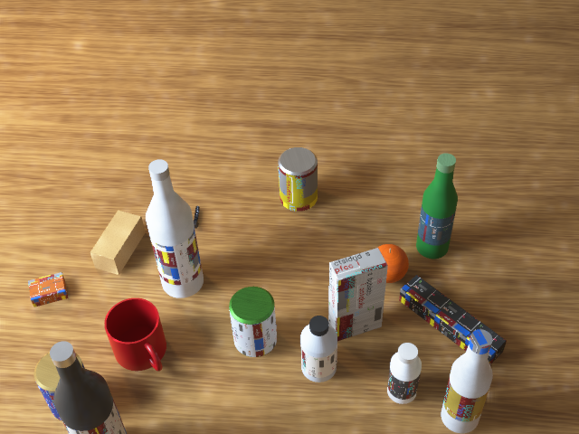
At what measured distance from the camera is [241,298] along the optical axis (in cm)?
134.4

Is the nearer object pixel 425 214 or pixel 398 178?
pixel 425 214

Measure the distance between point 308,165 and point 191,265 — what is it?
29.3 cm

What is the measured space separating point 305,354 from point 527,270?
463 mm

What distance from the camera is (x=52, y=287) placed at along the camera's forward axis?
1.475 metres

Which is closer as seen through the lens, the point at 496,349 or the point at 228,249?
the point at 496,349

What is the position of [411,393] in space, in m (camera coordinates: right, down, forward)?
(0.194, 0.281, 1.313)

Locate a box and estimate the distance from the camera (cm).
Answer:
(446,316), 139.8 cm

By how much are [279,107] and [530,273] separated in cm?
65.1

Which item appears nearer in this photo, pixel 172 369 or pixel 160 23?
pixel 172 369

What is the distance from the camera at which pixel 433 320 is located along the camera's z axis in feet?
4.640

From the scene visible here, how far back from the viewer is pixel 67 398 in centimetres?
111.5

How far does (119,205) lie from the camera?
5.347ft

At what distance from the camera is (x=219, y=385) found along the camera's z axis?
4.480 feet

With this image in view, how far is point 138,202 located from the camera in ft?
5.358

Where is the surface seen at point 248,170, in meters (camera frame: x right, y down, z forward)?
(-0.084, -0.095, 1.682)

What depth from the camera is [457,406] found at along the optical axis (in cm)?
124.2

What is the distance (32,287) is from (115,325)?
0.632 feet
